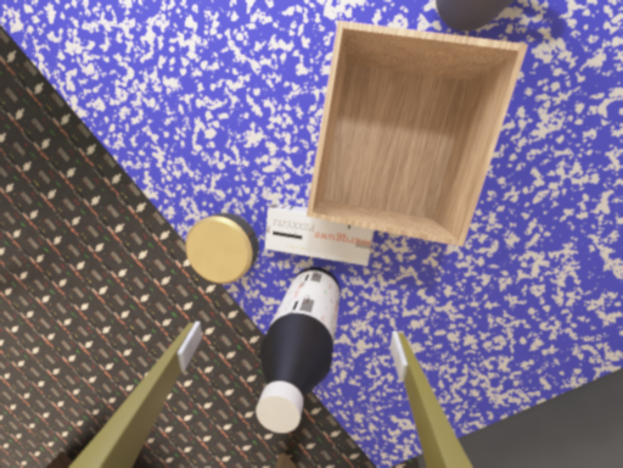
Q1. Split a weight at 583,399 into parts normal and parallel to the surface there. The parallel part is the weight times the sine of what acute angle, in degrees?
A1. 90

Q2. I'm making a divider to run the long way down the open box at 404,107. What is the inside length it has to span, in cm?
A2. 14.4

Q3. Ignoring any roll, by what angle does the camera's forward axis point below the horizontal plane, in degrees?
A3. 73

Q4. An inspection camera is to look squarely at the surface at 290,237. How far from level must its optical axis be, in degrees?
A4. 90

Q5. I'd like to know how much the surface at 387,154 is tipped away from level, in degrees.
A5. 0

